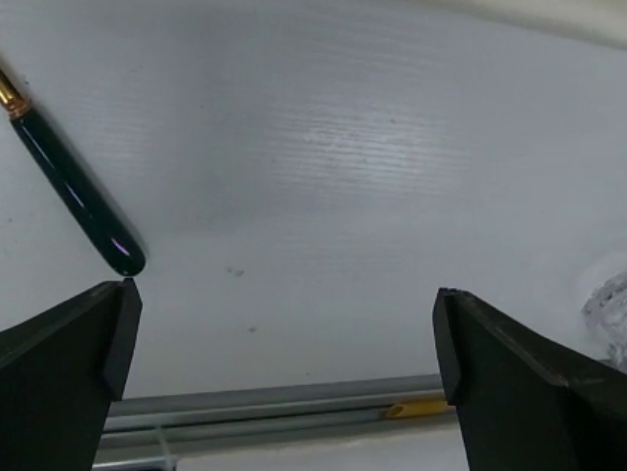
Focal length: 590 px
1. From the camera, how far is the dark green handle @ 69,184, in cm?
22.0 centimetres.
2. Which sits further from the lens, point 551,266 or point 283,60?
Point 551,266.
3. Can you see whether point 624,91 or point 290,400 is farther from the camera?
Point 290,400.
4. Would you say point 614,54 lies more than 19 centimetres from where the camera is? Reply YES or NO.
YES.
5. Is point 137,459 nearer than 70 centimetres to the camera or not? Reply YES or NO.
YES.
6. At what distance from the camera does point 523,321 appear, in cm?
36.6 centimetres.
